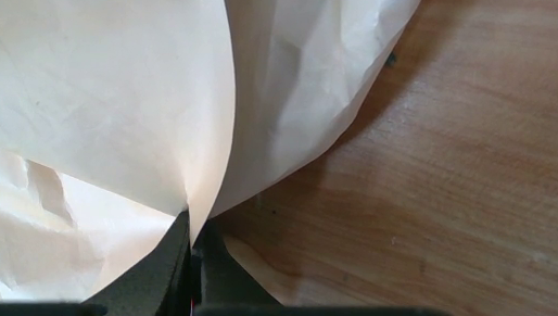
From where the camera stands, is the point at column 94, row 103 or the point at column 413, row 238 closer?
The point at column 413, row 238.

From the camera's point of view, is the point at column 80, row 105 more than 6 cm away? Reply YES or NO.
YES.

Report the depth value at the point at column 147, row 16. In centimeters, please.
About 13 cm.

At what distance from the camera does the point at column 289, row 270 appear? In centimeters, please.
About 14 cm.

